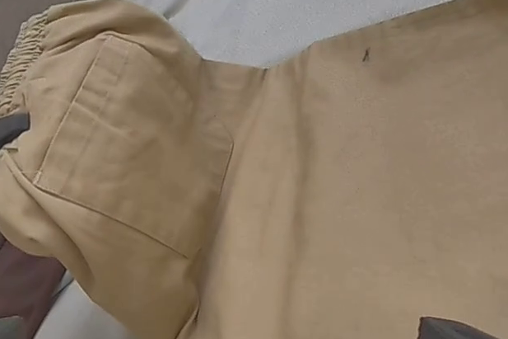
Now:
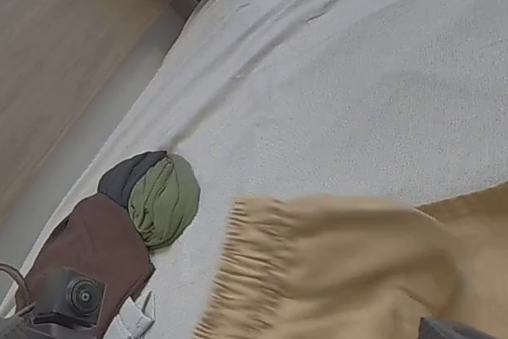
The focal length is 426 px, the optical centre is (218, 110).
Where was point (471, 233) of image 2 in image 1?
[481, 32]
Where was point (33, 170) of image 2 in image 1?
hidden
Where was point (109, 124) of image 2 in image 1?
hidden
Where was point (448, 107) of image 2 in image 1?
out of view
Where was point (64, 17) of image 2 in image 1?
out of view
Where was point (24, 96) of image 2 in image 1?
out of view
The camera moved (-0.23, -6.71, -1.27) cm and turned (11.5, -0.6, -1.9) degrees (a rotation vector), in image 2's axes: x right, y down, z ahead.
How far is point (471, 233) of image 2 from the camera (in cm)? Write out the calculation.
Same point in image 1: (481, 32)
Lens distortion: too large to triangulate
Estimated depth ≈ 21.4 cm
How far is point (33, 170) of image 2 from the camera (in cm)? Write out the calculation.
Same point in image 1: hidden, so can't triangulate
Estimated depth ≈ 99.7 cm
